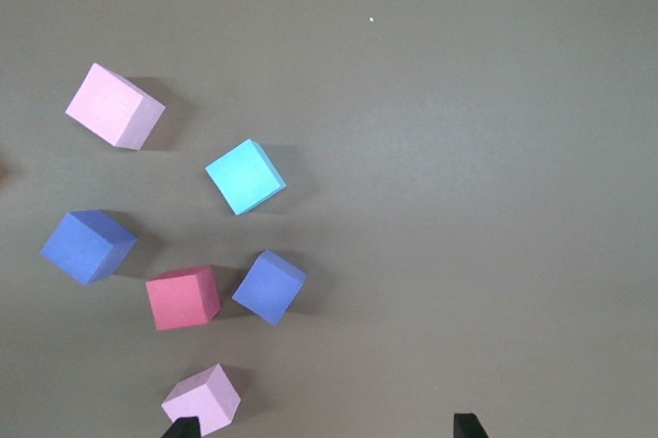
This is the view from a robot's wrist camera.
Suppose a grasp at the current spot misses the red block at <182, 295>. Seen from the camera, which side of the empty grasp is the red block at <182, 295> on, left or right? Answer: left
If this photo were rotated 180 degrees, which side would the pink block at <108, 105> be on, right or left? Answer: right
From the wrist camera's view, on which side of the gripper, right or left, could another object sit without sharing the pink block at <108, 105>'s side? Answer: right
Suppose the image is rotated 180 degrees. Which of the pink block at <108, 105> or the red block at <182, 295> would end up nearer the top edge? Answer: the red block
